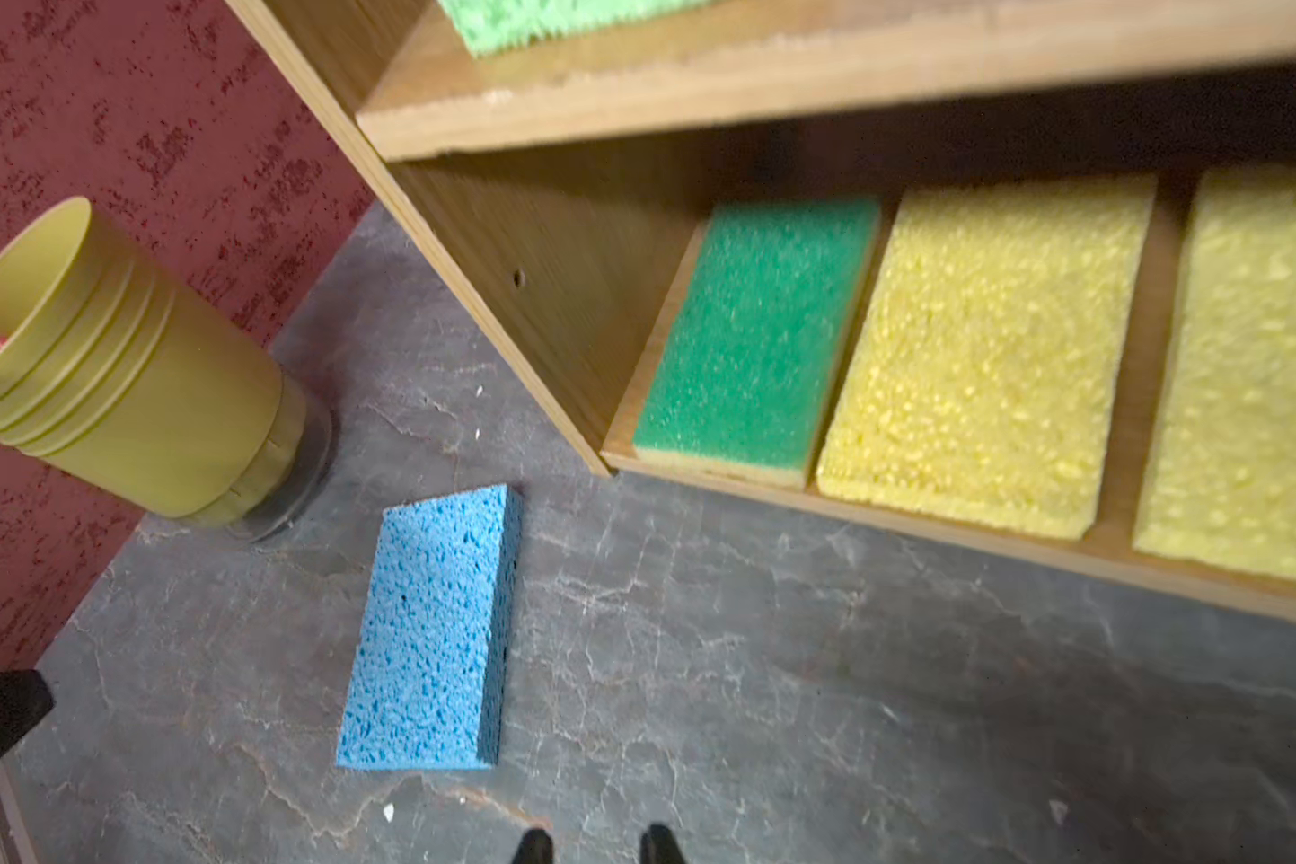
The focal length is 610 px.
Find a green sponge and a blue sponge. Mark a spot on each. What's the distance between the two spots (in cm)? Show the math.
Green sponge: pixel (736, 402), depth ≈ 22.8 cm
Blue sponge: pixel (431, 649), depth ≈ 27.3 cm
Gap across the image ≈ 15.9 cm
Depth gap = 27.3 − 22.8 = 4.5 cm
Distance = √(gap across the image² + depth gap²) = √(15.9² + 4.5²) = 16.5 cm
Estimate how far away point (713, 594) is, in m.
0.24
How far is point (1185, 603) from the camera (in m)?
0.18
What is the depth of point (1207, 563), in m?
0.17
